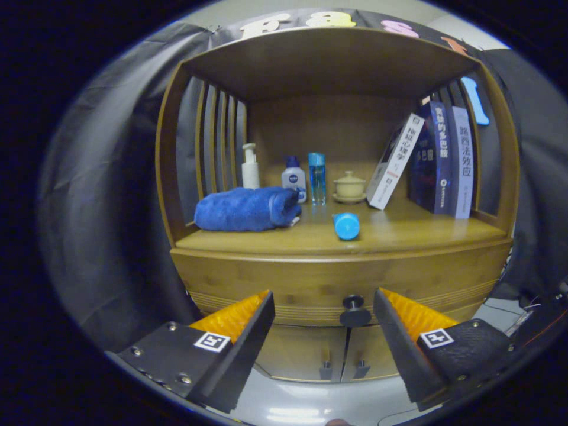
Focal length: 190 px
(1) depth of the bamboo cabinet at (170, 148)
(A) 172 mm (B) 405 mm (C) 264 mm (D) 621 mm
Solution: (C) 264 mm
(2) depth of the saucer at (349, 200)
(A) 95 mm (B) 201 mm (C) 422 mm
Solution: (C) 422 mm
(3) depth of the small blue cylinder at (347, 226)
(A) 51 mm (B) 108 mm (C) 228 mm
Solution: (C) 228 mm
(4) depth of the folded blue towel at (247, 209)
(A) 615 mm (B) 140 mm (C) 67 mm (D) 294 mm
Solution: (D) 294 mm
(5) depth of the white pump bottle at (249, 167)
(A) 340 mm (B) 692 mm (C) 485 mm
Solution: (C) 485 mm
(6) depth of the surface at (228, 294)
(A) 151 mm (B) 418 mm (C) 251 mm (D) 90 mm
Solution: (C) 251 mm
